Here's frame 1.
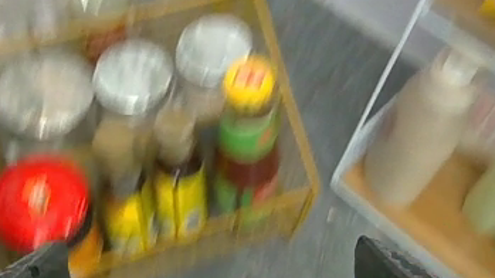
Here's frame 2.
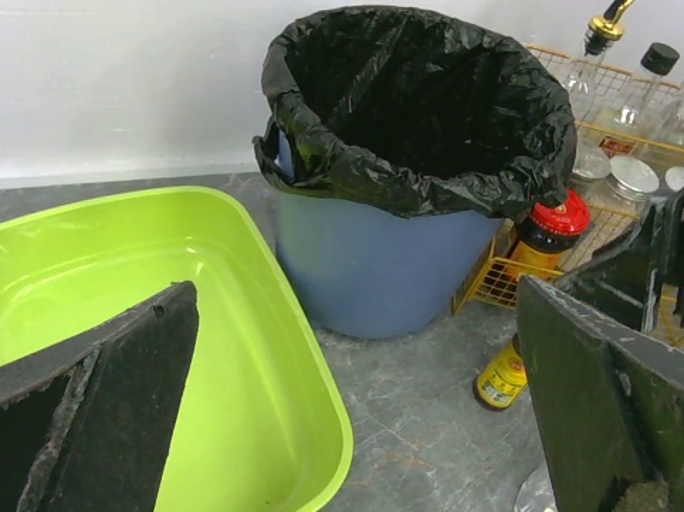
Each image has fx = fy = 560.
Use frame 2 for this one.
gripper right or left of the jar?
left
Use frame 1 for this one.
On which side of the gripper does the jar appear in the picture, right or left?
left
